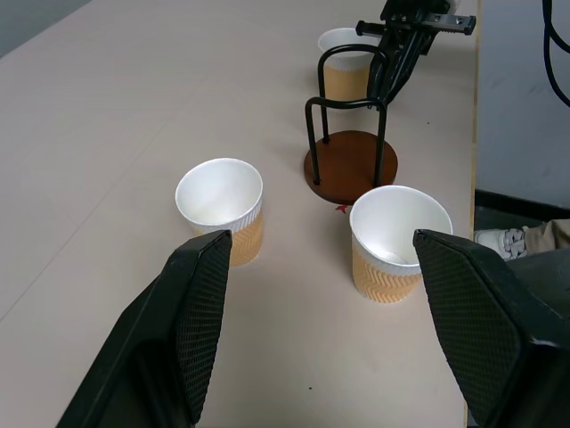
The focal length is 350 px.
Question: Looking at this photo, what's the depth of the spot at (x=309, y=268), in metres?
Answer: 0.330

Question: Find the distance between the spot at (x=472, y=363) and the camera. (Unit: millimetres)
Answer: 72

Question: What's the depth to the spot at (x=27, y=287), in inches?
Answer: 12.7

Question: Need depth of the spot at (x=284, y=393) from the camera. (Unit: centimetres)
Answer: 26.4

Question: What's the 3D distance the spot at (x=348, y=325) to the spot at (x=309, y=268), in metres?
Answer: 0.064

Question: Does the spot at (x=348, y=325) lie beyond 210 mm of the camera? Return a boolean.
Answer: true

